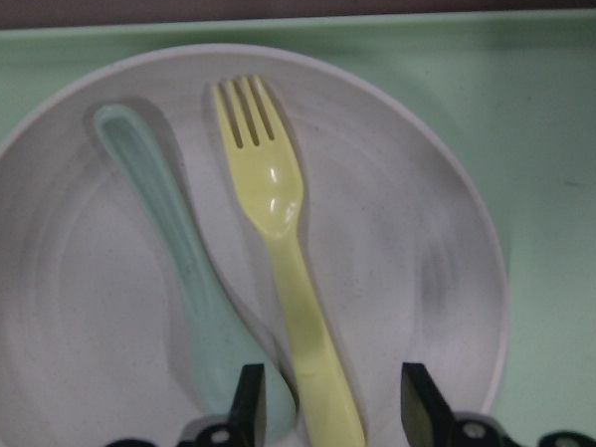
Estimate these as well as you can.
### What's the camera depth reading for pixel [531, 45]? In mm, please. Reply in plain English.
Depth: 175 millimeters.

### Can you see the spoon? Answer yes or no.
Yes.

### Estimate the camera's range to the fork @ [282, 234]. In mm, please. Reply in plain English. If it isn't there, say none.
Approximately 175 millimeters.

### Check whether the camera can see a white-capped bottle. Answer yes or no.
No.

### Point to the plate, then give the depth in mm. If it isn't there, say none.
[407, 255], 184 millimeters

